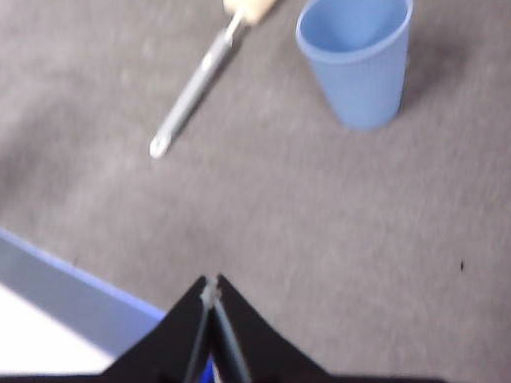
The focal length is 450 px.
Query: Suppose the cup at (351, 33) stays put and the gripper edges left from the camera's view. Does the gap between them shrink? Answer in JSON.
Result: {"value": "no"}
Query: If the wrist turned the camera toward the cup at (351, 33), would it be turning right or left? Answer in JSON.
Result: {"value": "right"}
